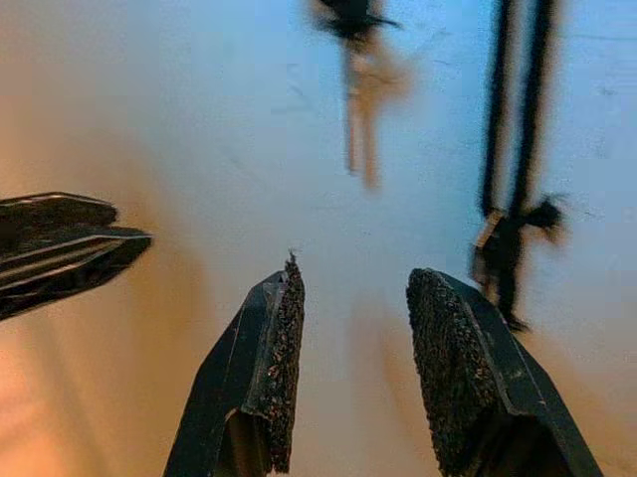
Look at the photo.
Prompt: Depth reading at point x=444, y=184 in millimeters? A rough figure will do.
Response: Roughly 119 millimetres

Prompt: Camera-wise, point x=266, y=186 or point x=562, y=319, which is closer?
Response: Point x=562, y=319

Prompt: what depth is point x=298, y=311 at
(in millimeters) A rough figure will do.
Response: Roughly 98 millimetres

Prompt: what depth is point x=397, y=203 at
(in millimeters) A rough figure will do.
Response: Roughly 130 millimetres

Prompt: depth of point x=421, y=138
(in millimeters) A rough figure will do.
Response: Roughly 120 millimetres

